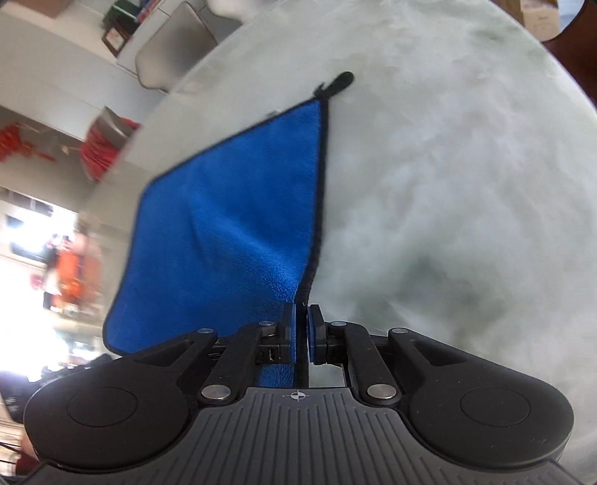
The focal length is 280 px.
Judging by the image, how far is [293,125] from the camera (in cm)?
25.2

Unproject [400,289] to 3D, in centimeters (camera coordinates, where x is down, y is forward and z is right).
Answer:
(2.5, 15.7, 5.9)

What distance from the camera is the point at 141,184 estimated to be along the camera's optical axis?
1.477ft

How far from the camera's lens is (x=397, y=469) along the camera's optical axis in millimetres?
34

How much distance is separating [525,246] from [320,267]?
0.135m

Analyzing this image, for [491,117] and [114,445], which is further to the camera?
[491,117]

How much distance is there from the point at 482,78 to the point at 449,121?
0.188ft

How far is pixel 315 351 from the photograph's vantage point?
0.308 feet

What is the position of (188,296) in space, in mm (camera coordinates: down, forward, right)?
(49, 264, -114)

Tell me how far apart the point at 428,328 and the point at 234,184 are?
0.221 m

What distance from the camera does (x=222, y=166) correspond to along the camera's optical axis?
0.982 feet

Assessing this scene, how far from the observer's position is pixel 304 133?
0.241 metres

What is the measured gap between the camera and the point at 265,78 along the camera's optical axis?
0.319m

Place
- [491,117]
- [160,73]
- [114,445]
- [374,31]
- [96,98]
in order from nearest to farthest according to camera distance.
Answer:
1. [114,445]
2. [491,117]
3. [374,31]
4. [160,73]
5. [96,98]

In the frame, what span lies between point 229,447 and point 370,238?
156mm

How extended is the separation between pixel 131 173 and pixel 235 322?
0.500 meters

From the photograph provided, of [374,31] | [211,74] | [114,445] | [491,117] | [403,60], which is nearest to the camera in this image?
[114,445]

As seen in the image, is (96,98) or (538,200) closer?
(538,200)

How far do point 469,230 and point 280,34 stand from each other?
419mm

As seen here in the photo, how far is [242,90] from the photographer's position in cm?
34.2

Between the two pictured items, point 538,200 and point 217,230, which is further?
point 217,230

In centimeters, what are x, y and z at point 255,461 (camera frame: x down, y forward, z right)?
(3.7, 3.8, -0.8)

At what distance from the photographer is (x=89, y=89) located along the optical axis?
1126 millimetres
